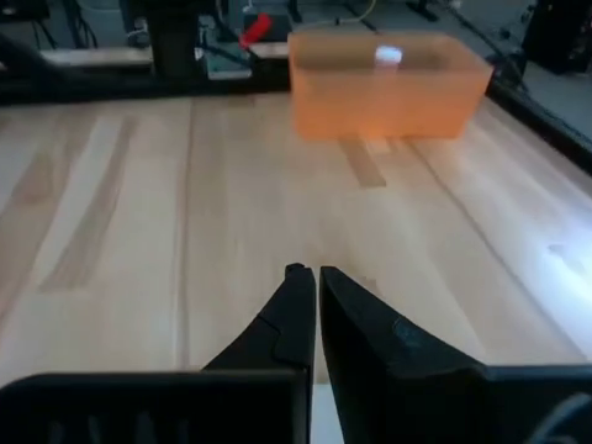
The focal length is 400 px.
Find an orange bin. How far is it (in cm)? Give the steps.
Pixel: (365, 99)
Endpoints: (292, 86), (486, 86)
Span in the image = 486 - 292 = 194 px
Real span ~ 17.7 cm
Distance from the camera = focal length * real span / span in the image = 400 * 17.7 / 194 = 36.5 cm
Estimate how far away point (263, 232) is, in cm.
28.8
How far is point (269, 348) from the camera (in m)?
0.064
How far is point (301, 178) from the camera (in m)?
0.341
